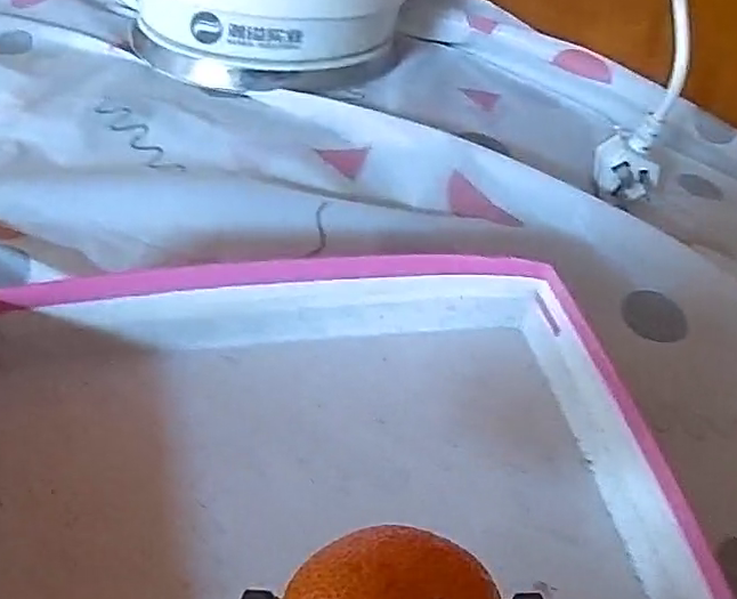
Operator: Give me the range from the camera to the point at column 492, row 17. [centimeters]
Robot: 41.0
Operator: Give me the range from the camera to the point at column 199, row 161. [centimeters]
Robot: 28.4
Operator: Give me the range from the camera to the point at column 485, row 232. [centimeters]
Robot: 27.8
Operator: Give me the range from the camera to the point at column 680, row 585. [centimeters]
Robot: 16.8
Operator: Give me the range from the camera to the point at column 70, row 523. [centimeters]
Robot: 16.1
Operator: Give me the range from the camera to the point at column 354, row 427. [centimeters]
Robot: 20.2
